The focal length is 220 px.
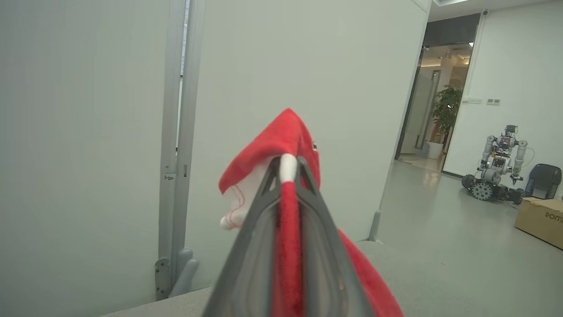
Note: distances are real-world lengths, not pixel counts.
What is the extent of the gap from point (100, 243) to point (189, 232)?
0.208 meters

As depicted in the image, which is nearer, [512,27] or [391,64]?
[391,64]

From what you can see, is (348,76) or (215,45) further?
(348,76)

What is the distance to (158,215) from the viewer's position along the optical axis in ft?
1.808

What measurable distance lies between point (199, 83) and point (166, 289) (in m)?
0.591

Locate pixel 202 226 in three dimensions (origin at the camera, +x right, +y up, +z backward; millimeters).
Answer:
(-237, -228, -632)

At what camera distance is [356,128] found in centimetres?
87.4

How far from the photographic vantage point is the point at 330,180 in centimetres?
87.1

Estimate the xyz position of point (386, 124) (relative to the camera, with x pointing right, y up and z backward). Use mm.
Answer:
(476, 115, -978)

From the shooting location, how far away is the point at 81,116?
417mm

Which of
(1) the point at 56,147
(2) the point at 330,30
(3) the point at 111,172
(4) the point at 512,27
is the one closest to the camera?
(1) the point at 56,147

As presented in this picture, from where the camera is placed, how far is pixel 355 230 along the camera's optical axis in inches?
41.09

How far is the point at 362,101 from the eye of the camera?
0.854 m

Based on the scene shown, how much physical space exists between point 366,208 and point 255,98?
0.788m

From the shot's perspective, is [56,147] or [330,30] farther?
[330,30]

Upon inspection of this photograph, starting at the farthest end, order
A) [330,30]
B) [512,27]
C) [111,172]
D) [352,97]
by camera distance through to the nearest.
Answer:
[512,27] > [352,97] > [330,30] > [111,172]

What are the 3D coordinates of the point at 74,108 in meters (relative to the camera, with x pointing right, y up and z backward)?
(-0.415, 0.082, -0.408)

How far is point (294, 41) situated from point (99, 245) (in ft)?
2.435

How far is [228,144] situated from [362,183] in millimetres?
668

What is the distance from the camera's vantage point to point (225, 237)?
0.679m

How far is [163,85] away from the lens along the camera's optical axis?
48.5 cm

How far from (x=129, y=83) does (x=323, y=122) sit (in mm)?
580

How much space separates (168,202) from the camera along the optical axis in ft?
1.822
